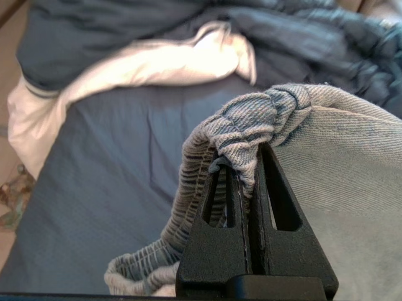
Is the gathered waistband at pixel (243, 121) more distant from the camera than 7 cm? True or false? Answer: True.
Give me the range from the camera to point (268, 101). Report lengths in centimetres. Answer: Around 13.0 cm.
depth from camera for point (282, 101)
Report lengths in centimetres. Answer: Around 13.3 cm.
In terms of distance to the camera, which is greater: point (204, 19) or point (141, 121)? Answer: Point (204, 19).
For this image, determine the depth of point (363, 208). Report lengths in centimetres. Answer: Around 18.0 cm.
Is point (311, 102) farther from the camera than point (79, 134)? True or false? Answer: False.
